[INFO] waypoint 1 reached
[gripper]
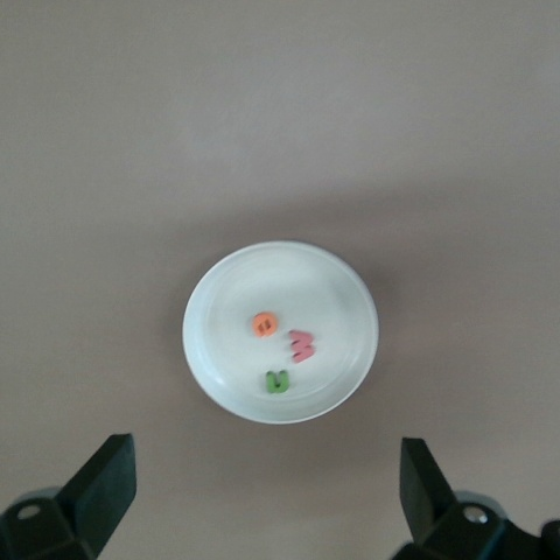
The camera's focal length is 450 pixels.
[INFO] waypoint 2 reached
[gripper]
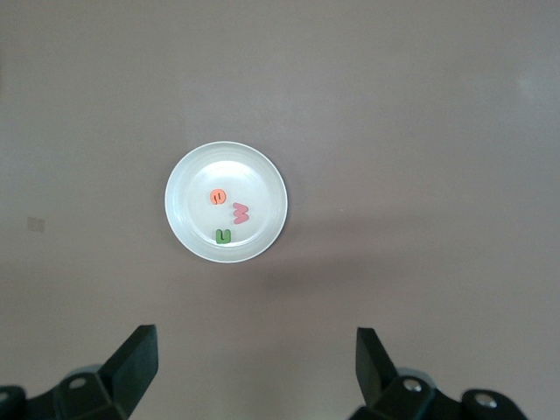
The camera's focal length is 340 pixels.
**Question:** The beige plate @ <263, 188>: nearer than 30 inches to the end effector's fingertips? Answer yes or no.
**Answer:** Yes.

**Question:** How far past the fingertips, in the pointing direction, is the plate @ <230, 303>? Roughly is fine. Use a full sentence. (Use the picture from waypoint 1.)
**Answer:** The forward offset of the plate @ <230, 303> from the gripper's fingertips along the approach axis is 12 inches.

